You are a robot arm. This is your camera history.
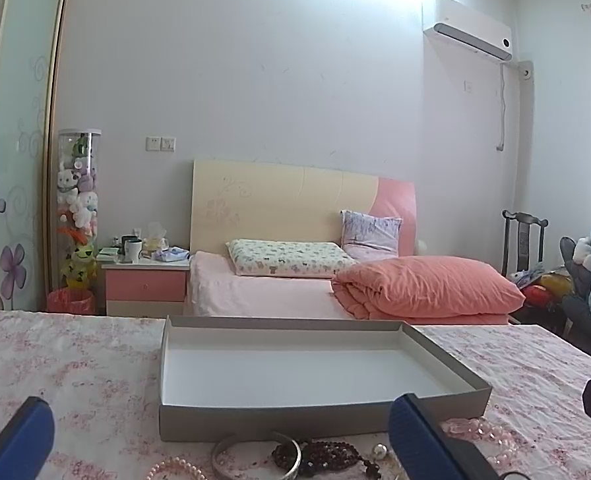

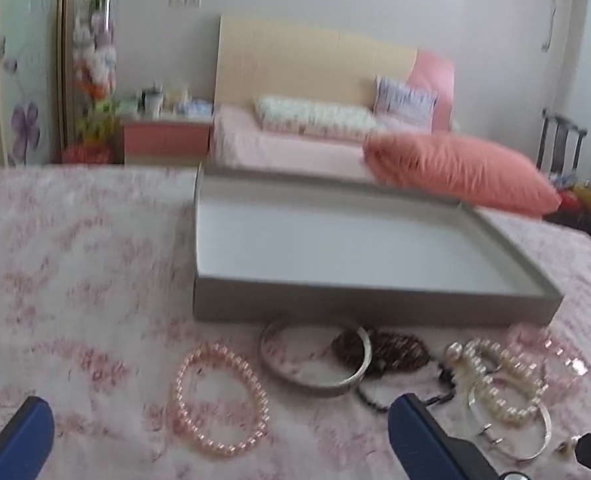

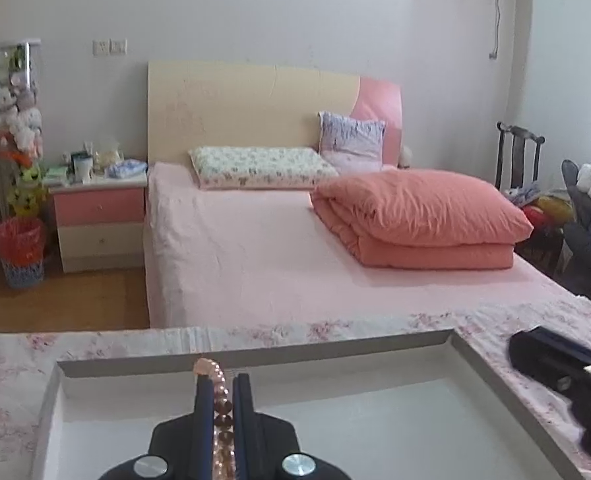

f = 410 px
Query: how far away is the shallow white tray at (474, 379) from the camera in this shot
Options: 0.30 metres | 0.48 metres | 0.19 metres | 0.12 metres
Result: 0.30 metres
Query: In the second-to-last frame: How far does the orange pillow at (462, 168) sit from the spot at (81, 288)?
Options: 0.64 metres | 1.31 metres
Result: 1.31 metres
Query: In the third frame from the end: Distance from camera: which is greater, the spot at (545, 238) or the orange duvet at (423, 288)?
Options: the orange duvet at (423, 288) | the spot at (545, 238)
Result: the spot at (545, 238)
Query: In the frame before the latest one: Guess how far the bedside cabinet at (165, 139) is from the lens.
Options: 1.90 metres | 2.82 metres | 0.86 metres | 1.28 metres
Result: 1.90 metres
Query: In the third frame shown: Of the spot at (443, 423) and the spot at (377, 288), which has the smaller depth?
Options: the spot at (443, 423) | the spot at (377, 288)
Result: the spot at (443, 423)
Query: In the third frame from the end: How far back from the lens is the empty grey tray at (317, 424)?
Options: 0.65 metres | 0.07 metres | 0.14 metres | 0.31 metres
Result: 0.31 metres
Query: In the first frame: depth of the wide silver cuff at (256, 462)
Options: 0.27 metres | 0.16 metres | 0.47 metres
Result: 0.27 metres
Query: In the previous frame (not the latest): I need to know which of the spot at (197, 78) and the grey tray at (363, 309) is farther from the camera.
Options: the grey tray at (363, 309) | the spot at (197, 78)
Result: the spot at (197, 78)
